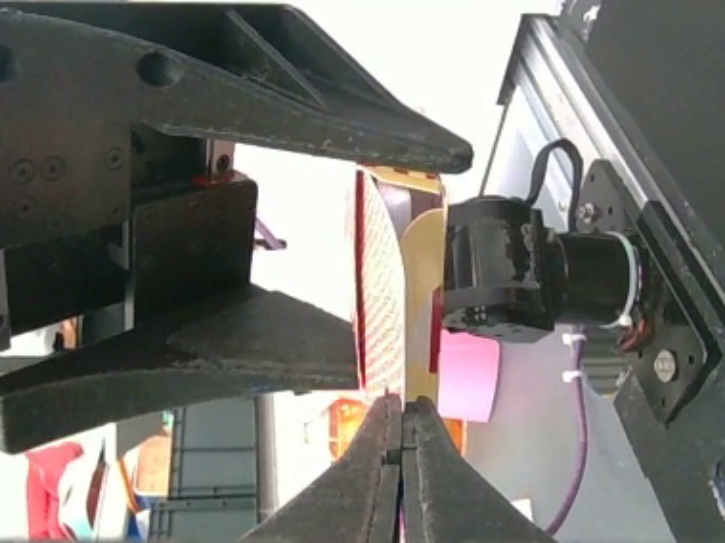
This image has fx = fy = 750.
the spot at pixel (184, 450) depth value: 2.60 m
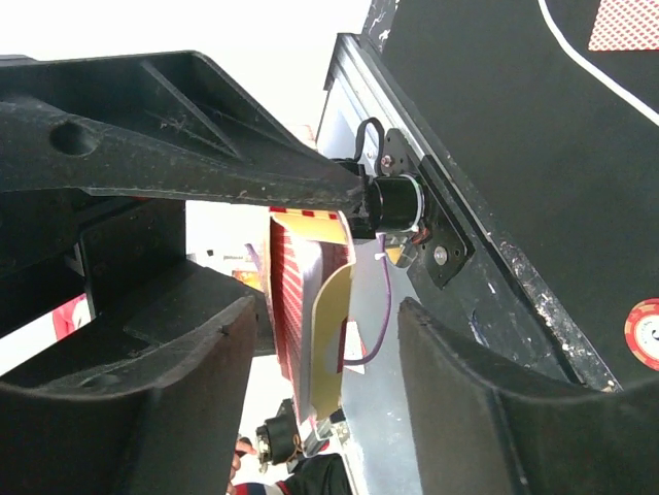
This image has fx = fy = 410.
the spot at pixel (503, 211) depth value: 0.35 m
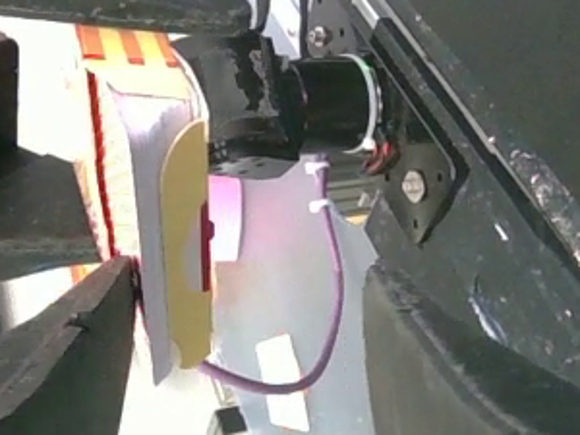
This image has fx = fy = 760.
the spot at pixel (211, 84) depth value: 0.42 m
